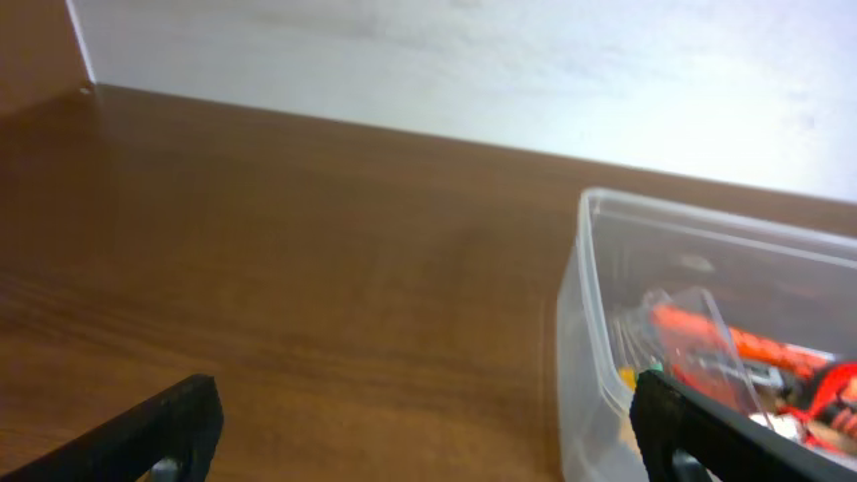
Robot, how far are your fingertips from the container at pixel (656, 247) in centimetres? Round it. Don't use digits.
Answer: twenty-eight centimetres
